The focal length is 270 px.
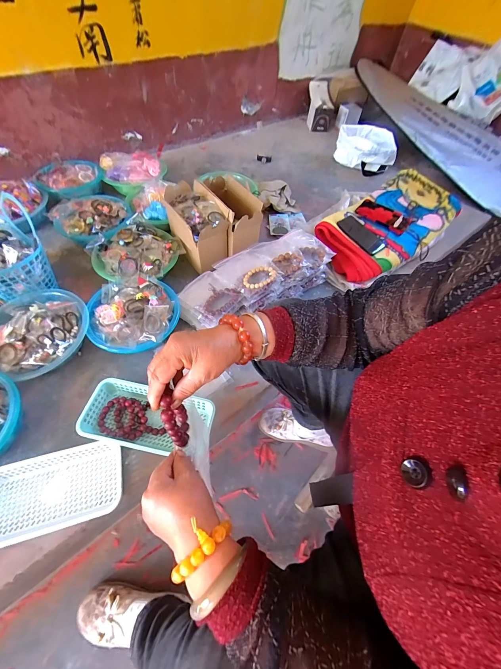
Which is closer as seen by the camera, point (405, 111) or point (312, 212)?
point (312, 212)

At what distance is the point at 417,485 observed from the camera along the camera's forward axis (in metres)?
0.222

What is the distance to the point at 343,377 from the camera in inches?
17.19

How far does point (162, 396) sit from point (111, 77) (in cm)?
135.3

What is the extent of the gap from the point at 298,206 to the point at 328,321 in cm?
88.2

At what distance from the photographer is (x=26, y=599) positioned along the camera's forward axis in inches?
22.54

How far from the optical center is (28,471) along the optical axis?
0.534 m

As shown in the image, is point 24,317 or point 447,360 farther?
point 24,317

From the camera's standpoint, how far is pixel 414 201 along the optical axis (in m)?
0.981

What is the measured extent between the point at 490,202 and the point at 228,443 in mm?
1565

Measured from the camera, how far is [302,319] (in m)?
0.351

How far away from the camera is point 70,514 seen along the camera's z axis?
50.0 cm

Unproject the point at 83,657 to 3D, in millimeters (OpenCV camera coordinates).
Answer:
(-335, 647, 534)

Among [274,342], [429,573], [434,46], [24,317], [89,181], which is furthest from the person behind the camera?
[434,46]

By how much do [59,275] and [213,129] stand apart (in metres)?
1.139

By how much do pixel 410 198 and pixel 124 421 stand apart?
1.179 metres

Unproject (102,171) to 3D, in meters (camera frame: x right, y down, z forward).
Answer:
(-0.578, -0.637, 1.039)

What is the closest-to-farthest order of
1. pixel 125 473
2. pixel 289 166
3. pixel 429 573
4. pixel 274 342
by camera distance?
pixel 429 573 → pixel 274 342 → pixel 125 473 → pixel 289 166

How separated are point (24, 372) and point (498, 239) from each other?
31.43 inches

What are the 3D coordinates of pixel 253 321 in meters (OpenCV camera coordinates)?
(0.004, -0.016, 0.332)

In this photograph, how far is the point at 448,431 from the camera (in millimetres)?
216

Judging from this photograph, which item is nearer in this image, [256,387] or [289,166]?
[256,387]

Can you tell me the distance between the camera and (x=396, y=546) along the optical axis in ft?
0.714
